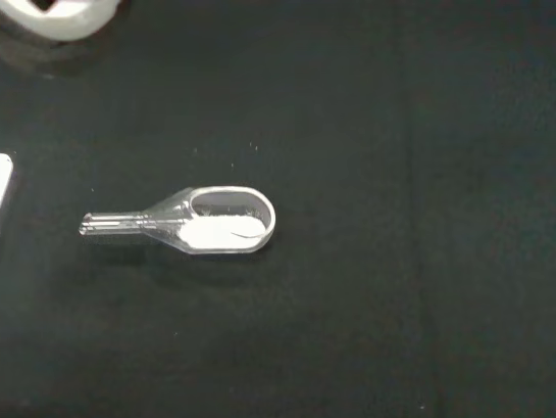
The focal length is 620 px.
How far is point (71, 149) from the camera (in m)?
0.386
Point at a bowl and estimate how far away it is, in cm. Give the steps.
Position in the image: (230, 217)
Opposite edges: (80, 223), (275, 219)
Apparent size = sqrt((275 - 80)^2 + (223 - 219)^2) = 195 px
Physical size: about 10.7 cm
Distance from the camera = focal length * physical size / apparent size = 620 * 10.7 / 195 = 34.0 cm
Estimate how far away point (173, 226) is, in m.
0.333
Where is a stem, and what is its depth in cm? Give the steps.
Position in the image: (112, 224)
Opposite edges: (80, 225), (142, 222)
Apparent size = sqrt((142 - 80)^2 + (225 - 222)^2) = 62 px
Physical size: about 3.6 cm
Distance from the camera = focal length * physical size / apparent size = 620 * 3.6 / 62 = 36.0 cm
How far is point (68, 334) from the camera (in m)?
0.321
